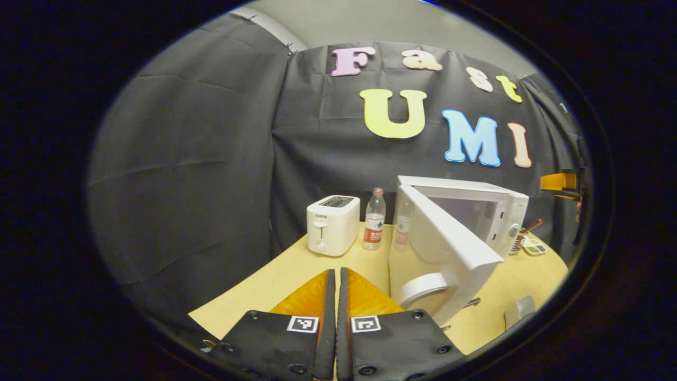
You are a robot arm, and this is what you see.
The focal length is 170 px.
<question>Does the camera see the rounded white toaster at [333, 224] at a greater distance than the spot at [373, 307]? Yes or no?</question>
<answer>Yes.</answer>
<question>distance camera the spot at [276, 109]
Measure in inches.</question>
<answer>34.1 inches.</answer>
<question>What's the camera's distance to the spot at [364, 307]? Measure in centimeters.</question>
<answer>7.4 centimeters.</answer>
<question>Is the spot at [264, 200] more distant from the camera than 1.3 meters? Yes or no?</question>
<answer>No.</answer>
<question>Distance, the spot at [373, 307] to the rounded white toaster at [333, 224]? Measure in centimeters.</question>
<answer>43.1 centimeters.</answer>
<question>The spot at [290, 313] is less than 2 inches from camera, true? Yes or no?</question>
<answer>No.</answer>
